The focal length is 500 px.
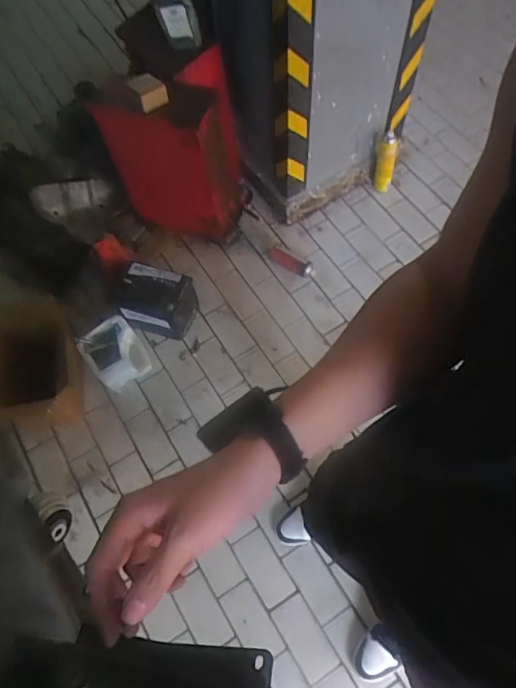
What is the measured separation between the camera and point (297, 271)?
1.89 metres

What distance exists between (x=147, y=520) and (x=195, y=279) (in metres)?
1.54

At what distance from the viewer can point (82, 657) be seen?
1.347 feet

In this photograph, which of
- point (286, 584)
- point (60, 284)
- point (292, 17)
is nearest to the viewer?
point (292, 17)

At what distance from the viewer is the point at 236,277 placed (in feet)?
6.16

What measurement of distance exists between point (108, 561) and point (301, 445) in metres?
0.16

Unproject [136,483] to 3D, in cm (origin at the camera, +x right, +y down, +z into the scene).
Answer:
(-36.5, 41.9, 151.2)

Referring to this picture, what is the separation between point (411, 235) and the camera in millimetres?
1938

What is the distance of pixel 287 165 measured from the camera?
169.9 centimetres

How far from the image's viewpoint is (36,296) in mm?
1728

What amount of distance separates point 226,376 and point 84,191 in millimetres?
809

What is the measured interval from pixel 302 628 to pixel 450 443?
1176mm

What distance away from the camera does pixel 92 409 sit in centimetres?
163.5

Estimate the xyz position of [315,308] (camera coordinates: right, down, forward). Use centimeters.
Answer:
(21.2, -12.9, 182.9)

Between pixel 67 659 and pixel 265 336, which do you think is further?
pixel 265 336

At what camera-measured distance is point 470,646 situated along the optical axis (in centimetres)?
35.4

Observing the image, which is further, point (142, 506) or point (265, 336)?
point (265, 336)

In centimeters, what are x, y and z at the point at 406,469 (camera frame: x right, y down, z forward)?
(12.8, 10.8, 43.3)

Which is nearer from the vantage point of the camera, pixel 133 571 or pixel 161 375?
pixel 133 571

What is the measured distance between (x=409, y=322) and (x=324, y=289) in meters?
1.42

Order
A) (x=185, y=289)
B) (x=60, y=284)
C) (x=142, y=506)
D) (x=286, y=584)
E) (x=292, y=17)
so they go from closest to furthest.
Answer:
(x=142, y=506) → (x=292, y=17) → (x=286, y=584) → (x=185, y=289) → (x=60, y=284)

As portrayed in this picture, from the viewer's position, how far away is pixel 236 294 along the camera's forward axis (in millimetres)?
1849

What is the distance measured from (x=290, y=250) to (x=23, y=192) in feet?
3.30
